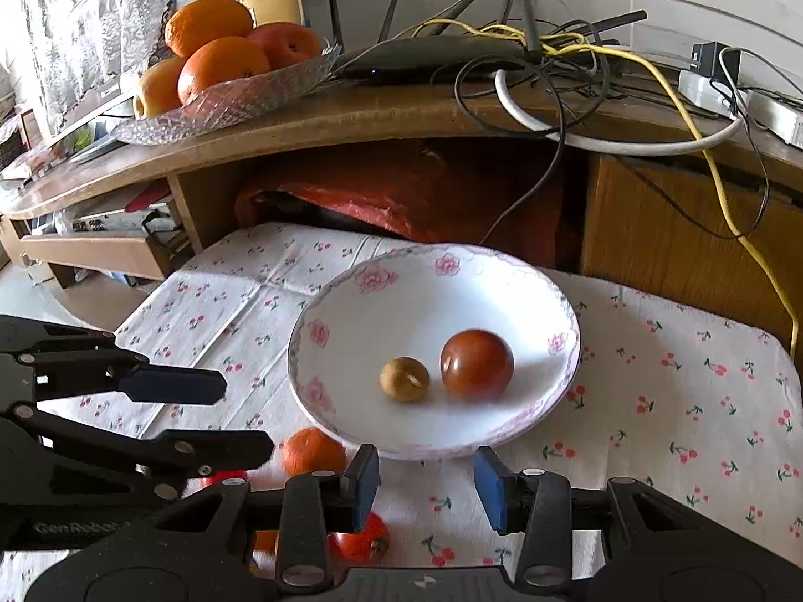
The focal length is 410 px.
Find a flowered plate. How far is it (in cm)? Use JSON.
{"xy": [398, 303], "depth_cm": 30.3}
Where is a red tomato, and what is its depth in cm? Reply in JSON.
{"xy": [368, 546], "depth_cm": 17.4}
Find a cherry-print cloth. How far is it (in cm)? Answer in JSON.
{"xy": [681, 399], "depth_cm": 22.6}
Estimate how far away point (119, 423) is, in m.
0.249
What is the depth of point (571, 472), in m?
0.208
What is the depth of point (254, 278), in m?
0.358
